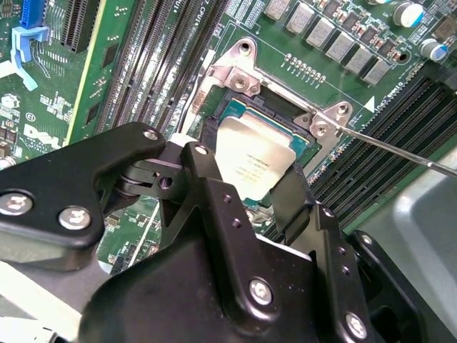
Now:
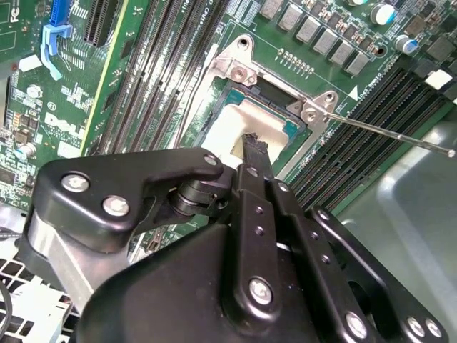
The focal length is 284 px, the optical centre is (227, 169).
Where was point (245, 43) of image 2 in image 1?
[247, 47]
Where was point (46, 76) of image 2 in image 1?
[22, 84]
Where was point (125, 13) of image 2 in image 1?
[103, 15]
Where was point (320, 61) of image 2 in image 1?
[333, 68]
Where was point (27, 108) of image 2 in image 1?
[3, 119]
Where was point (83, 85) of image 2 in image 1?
[65, 94]
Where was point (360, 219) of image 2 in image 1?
hidden
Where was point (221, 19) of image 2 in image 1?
[219, 20]
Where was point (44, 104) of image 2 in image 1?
[22, 115]
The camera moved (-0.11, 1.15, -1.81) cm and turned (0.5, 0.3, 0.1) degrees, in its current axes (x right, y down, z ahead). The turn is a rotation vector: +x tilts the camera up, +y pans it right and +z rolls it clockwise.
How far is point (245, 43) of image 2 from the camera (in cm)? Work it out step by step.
In image 1: (247, 47)
Lens distortion: small
Without the rotation = (247, 47) rotated by (-0.5, -0.3, -0.1) degrees = (245, 50)
Disparity in y = 50 - 43 = 7 px, too small to triangulate
Depth by eye ≈ 14.4 cm
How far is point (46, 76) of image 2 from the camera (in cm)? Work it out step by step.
In image 1: (22, 84)
Lens distortion: small
Without the rotation = (22, 84) rotated by (-0.5, -0.3, -0.1) degrees = (20, 87)
Disparity in x = 20 - 46 = -26 px
Pixels from centre = 20 - 227 = -207 px
Depth = (focal length × move right - pixels from centre × move ahead) / disparity = (284 × (-0.11) - (-207) × (-1.81)) / (-26) = (-31.24 - 374.67) / (-26) = -405.91 / (-26) = 15.6 cm
